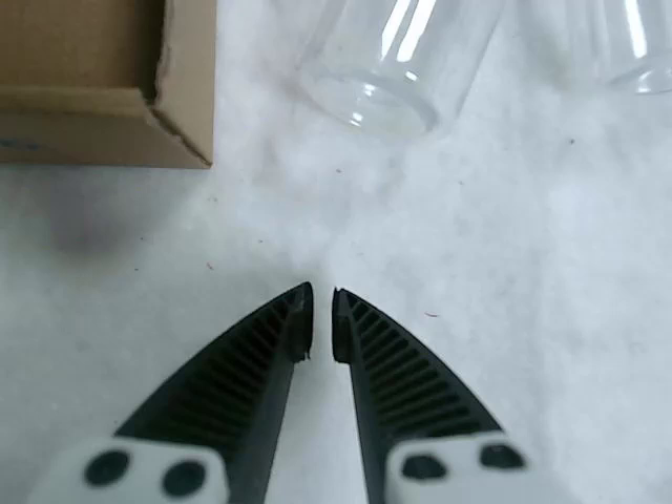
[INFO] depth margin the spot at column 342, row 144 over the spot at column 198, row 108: 2.8 cm
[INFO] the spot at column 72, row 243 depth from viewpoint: 15.3 cm
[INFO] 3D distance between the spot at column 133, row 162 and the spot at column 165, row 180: 1.2 cm
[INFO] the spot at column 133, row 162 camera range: 14.4 cm
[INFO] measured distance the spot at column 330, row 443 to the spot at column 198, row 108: 10.7 cm
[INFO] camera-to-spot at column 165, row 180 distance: 15.4 cm
